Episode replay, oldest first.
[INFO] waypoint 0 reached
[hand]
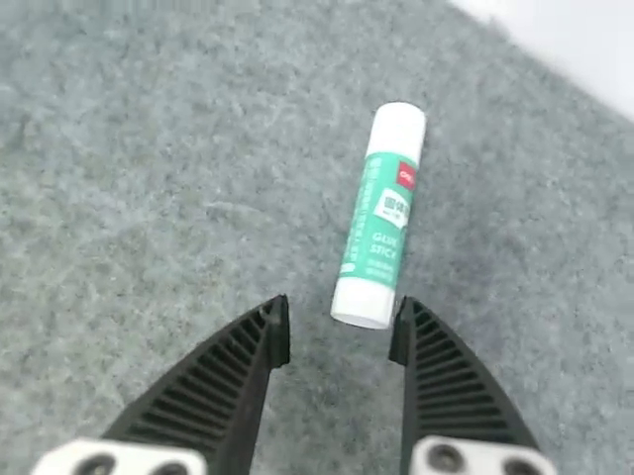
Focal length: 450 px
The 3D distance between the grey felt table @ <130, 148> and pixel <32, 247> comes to 48 mm.
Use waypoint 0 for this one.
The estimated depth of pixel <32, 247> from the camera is 150 mm.
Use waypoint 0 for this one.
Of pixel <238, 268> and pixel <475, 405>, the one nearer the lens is pixel <475, 405>.
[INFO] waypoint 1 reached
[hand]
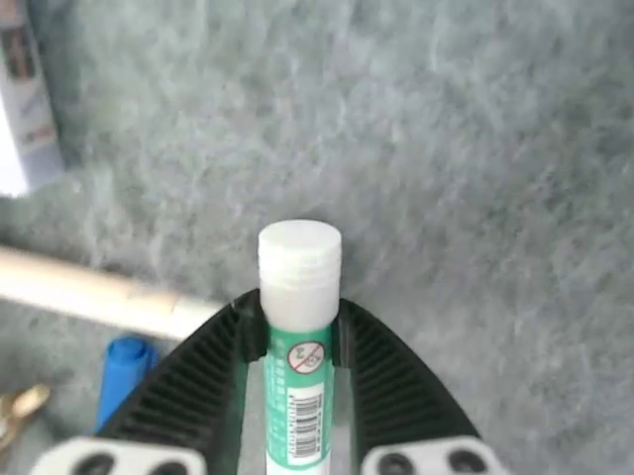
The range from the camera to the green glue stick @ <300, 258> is 105 mm.
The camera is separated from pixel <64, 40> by 103 mm.
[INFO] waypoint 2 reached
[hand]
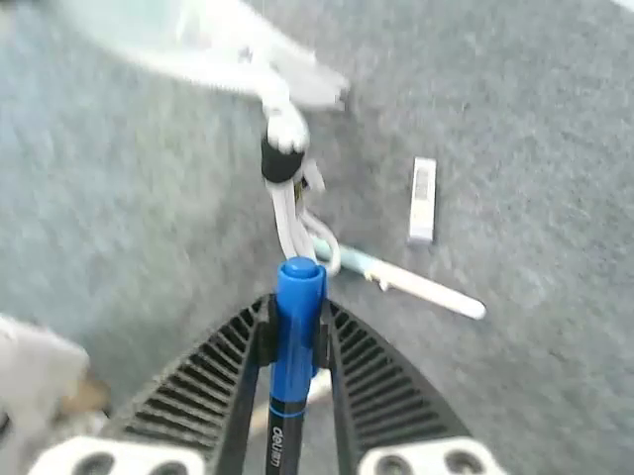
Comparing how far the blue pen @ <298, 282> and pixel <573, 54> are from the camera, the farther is pixel <573, 54>.
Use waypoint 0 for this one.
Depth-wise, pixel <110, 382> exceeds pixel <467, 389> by 49 mm.
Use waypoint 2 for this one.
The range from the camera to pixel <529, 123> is 344 mm.
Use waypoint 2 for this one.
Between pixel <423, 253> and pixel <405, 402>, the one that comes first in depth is pixel <405, 402>.
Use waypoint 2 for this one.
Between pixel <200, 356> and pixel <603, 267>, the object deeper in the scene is pixel <603, 267>.
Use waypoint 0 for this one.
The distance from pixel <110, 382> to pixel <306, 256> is 79 mm.
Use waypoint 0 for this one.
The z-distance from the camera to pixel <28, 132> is 161 mm.
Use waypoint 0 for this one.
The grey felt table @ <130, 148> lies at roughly 169 mm from the camera.
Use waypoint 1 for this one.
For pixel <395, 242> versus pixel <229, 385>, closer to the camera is pixel <229, 385>.
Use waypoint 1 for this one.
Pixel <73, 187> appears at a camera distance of 118 mm.
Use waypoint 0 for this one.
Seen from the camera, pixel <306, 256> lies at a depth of 173 mm.
